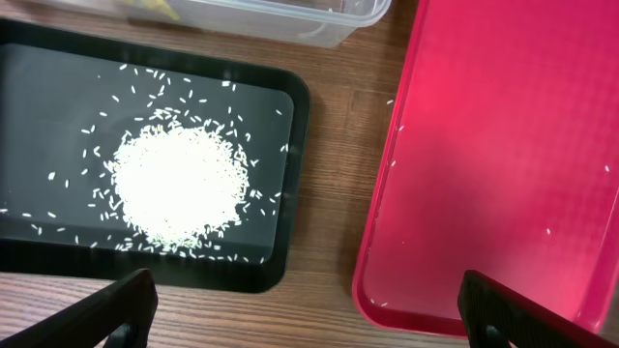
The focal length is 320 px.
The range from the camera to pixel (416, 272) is 12.9 inches.
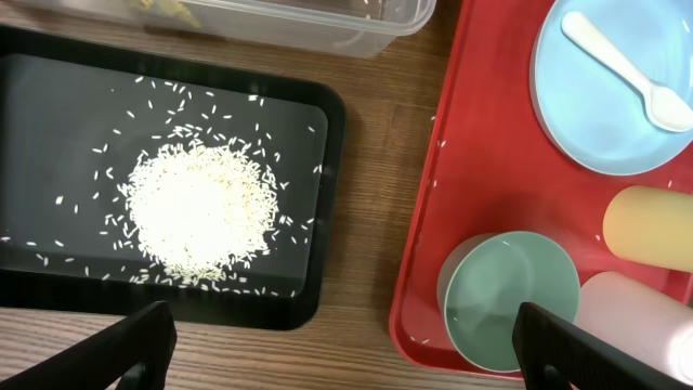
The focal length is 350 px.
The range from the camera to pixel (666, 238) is 11.3 inches.
